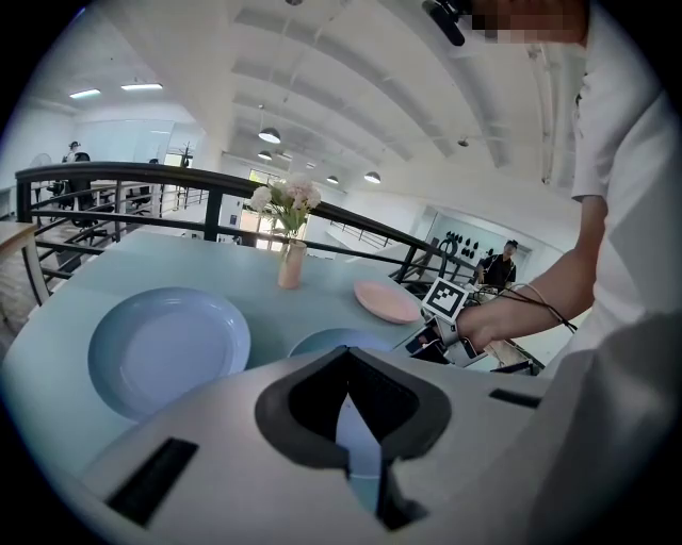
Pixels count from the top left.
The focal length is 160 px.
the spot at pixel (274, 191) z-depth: 12.8 inches
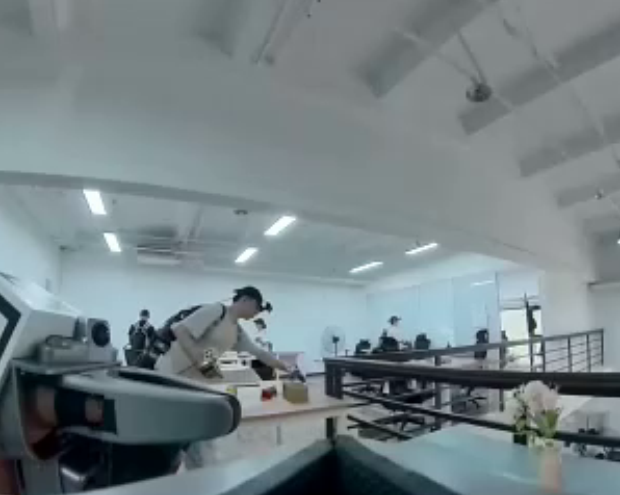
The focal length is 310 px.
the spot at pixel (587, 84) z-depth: 100.8 inches
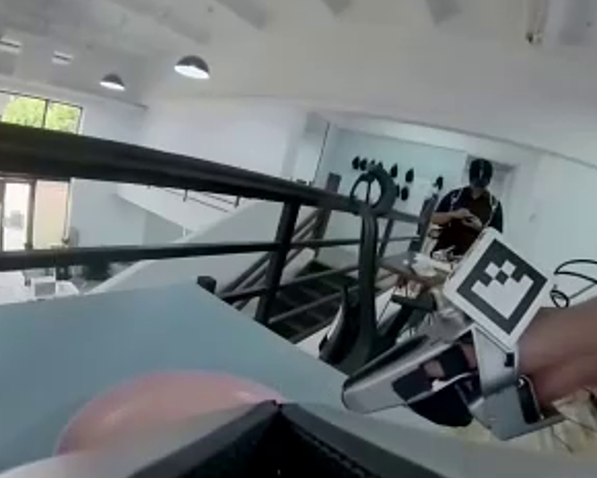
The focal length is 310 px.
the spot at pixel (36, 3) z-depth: 127.2 inches
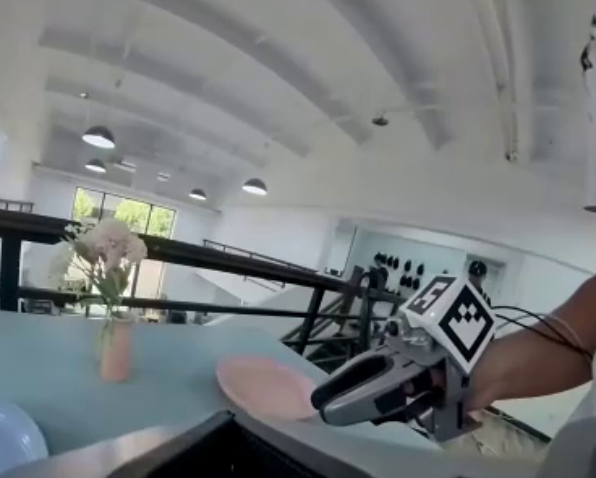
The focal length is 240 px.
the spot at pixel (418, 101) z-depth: 132.1 inches
